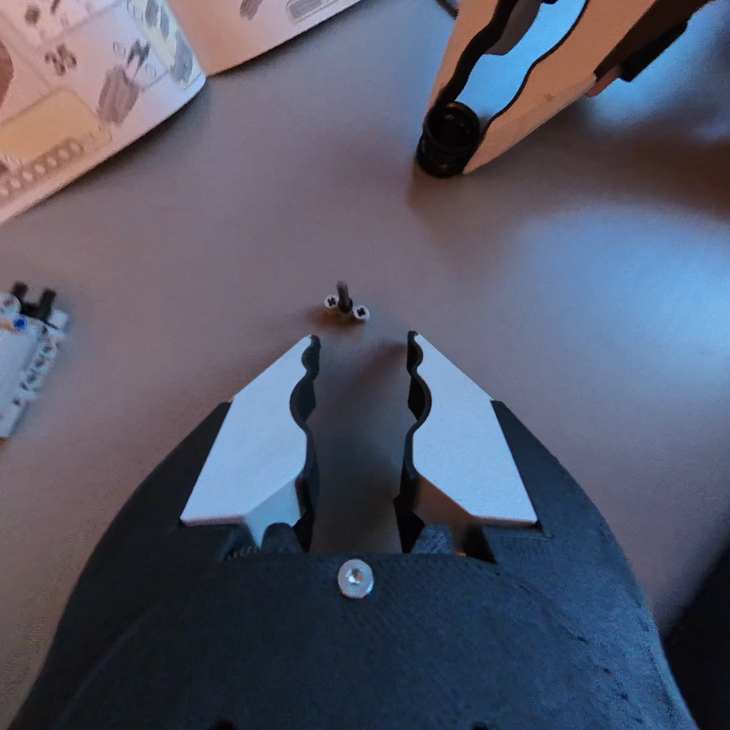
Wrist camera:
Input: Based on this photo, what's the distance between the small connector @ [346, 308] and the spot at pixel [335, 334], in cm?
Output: Roughly 1.4cm.
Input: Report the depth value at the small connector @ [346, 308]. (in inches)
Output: 6.1in from the camera.
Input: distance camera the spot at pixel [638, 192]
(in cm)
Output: It's 17.6cm away.
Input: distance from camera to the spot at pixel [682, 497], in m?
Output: About 0.136m.
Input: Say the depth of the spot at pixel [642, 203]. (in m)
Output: 0.174m from the camera.
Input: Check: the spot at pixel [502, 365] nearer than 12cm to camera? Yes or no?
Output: no
